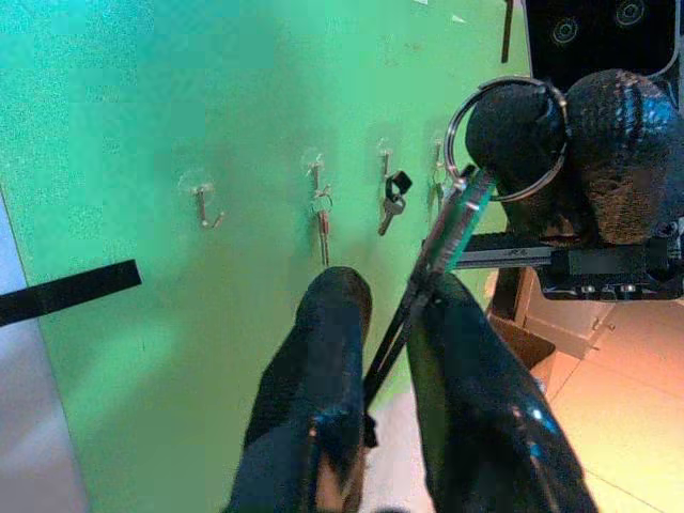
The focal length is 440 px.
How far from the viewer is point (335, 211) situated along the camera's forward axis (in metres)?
0.367

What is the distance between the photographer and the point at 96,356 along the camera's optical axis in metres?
0.256

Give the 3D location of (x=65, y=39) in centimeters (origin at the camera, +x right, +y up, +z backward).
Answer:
(-13.0, 10.1, -20.2)

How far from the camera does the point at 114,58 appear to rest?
0.718 ft

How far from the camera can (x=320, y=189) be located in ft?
1.137

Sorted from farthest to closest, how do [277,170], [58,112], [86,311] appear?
[277,170]
[86,311]
[58,112]

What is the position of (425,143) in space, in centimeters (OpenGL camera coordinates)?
(8.1, 11.6, -44.7)

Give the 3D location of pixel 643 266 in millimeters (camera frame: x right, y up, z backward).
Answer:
(84, -3, -124)

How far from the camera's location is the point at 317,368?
0.219 ft

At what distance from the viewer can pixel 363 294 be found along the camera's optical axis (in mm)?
91

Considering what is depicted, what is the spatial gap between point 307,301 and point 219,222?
21.7cm

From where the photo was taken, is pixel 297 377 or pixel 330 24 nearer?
pixel 297 377

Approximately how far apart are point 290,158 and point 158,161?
9.7 centimetres

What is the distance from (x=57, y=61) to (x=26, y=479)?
225 mm

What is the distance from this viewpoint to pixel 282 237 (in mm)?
330

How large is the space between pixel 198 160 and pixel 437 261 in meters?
0.222

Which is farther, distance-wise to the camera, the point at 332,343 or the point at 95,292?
the point at 95,292

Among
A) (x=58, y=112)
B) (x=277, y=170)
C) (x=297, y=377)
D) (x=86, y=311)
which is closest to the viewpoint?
(x=297, y=377)

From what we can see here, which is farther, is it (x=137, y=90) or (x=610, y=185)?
(x=137, y=90)

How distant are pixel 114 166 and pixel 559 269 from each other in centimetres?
21.9

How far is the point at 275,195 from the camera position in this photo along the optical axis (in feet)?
1.035

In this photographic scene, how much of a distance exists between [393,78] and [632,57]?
282 millimetres

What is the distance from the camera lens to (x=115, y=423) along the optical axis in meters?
0.276
